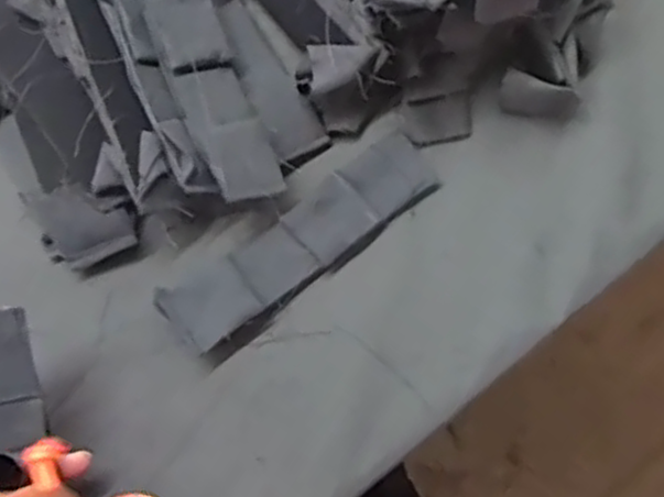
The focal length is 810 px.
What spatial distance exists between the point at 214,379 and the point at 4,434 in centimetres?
13.2

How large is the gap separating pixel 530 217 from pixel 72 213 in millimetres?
300

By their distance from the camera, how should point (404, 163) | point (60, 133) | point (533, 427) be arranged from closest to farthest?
point (60, 133) → point (404, 163) → point (533, 427)

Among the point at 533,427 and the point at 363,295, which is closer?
the point at 363,295

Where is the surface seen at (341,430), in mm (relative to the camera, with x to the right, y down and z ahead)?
(6, 118, 528)

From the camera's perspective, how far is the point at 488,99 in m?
0.58

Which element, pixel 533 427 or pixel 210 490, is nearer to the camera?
pixel 210 490

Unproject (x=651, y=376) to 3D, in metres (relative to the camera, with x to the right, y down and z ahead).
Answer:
(0.530, 0.213, 1.376)

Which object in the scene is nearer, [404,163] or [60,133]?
[60,133]

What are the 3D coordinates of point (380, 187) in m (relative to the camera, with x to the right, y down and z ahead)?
(0.033, -0.041, 0.552)

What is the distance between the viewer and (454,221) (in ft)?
1.81

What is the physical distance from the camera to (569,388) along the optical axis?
137.6 centimetres

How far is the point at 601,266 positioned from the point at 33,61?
0.40 metres

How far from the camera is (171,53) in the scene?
20.97 inches

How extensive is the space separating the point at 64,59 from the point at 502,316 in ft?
1.10

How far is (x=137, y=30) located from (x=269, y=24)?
10.2 cm

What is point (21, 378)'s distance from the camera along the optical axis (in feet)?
1.52

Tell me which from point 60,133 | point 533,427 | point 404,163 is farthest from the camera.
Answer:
point 533,427

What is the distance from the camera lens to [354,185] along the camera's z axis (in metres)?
0.55

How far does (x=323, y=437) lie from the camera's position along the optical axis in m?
0.53

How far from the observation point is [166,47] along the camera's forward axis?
1.749ft

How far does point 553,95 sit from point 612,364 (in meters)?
0.95

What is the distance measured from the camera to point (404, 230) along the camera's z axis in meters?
0.55
